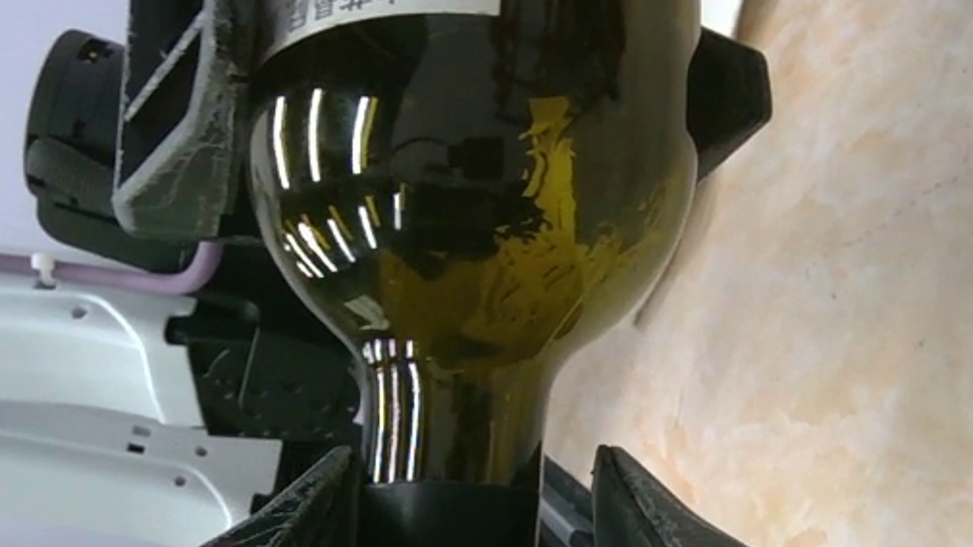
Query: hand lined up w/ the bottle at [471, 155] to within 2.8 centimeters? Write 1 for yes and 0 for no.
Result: 0
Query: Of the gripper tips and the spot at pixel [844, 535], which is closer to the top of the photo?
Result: the gripper tips
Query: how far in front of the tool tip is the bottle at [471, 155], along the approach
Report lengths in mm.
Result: 9 millimeters
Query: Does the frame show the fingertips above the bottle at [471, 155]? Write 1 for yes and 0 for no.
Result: 0
